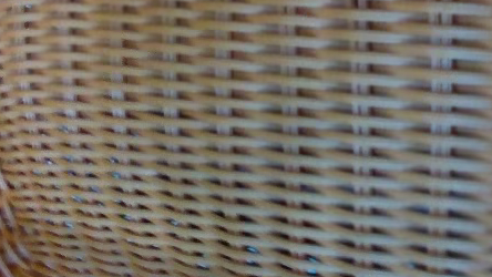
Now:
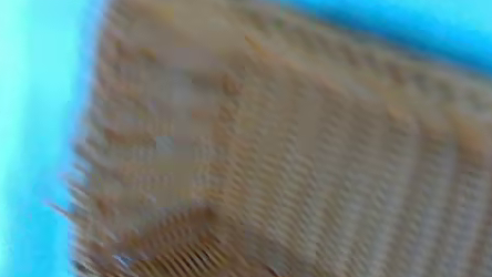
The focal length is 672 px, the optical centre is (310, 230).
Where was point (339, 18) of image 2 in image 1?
out of view
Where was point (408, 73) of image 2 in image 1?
out of view
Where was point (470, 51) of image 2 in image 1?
out of view
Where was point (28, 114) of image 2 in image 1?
out of view
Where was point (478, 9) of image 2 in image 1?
out of view
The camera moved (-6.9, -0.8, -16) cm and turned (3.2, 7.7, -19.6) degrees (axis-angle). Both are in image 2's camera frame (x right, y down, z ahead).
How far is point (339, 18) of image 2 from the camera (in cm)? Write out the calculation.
Same point in image 1: out of view, so can't triangulate
Estimated depth ≈ 47.1 cm
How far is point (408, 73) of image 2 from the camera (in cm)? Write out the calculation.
Same point in image 1: out of view, so can't triangulate
Estimated depth ≈ 36.1 cm
